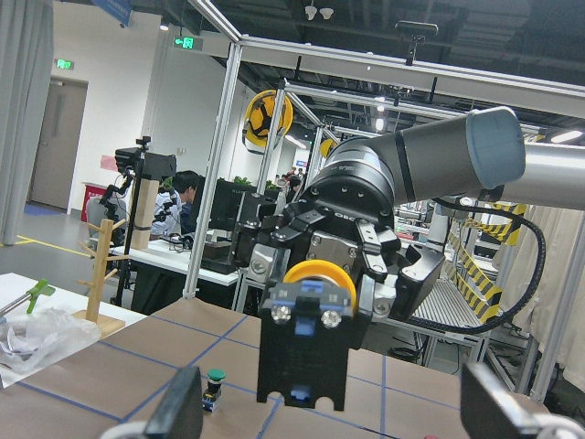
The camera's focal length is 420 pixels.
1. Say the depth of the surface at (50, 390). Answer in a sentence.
The distance between the camera and the surface at (50, 390) comes out to 32.9 inches.
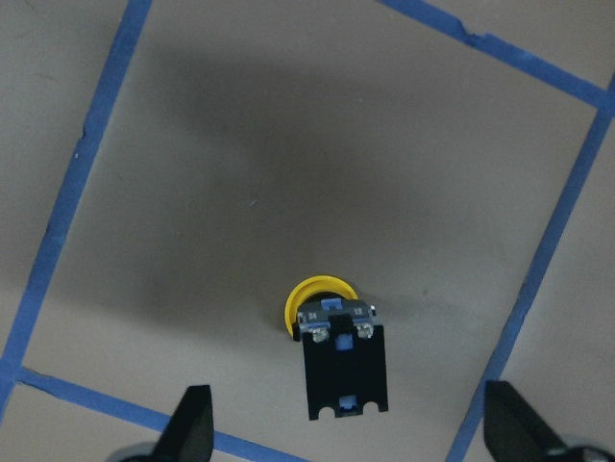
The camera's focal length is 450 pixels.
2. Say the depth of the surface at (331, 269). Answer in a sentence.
The distance between the camera and the surface at (331, 269) comes out to 9.1 inches.
